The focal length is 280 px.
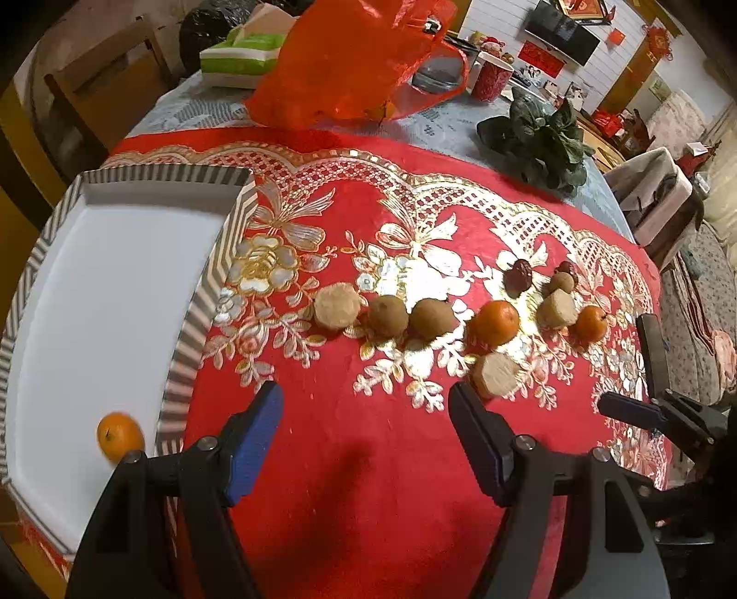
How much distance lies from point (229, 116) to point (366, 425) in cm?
35.7

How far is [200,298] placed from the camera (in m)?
0.137

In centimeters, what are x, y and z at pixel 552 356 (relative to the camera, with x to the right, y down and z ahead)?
(15.5, 3.9, 19.8)

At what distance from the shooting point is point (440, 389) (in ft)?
0.570

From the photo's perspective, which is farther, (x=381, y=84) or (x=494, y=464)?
(x=381, y=84)

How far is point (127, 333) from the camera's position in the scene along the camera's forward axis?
146mm

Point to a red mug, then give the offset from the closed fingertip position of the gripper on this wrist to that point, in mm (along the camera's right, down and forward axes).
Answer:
[493, 81], offset (212, -414, 189)

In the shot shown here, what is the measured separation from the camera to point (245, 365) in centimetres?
15.9

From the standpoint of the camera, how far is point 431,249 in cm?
21.3

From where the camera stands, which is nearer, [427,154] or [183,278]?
[183,278]

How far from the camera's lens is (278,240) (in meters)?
0.193

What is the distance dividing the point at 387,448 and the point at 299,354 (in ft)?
0.256

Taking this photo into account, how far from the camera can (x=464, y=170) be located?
0.262 meters

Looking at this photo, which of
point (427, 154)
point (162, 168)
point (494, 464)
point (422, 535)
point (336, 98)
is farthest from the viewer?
point (427, 154)

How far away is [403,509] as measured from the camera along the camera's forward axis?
14.1 centimetres

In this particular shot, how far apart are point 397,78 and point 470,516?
0.329m

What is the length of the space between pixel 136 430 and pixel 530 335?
28.6cm

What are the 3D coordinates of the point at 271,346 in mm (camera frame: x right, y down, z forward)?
(-58, 23, 166)
